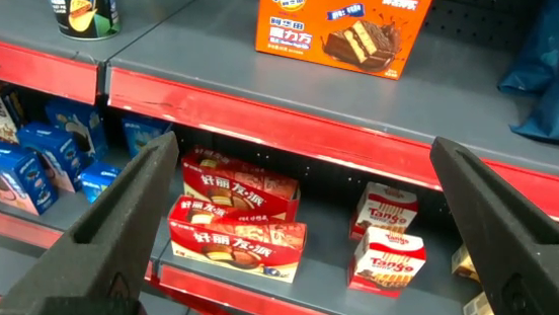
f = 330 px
- What is the distance between the camera and the spot at [534, 129]?
- approximately 32.8 cm
- What is the distance between the camera and the spot at [269, 62]?
- approximately 37.3 cm
- What is the distance between the camera and the spot at [257, 44]?
- approximately 38.0 cm
